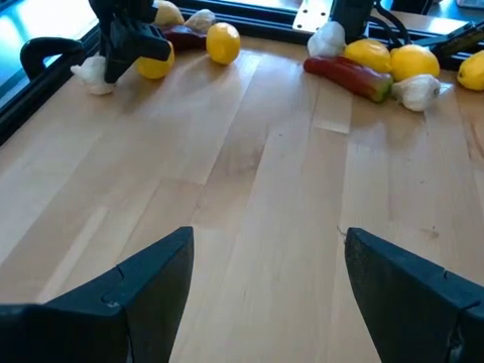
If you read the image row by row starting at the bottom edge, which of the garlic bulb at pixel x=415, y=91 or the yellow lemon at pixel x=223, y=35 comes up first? the garlic bulb
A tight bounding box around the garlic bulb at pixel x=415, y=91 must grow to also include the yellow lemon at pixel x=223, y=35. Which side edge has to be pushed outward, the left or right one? left
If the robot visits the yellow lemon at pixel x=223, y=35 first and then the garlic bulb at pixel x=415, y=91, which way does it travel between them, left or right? right
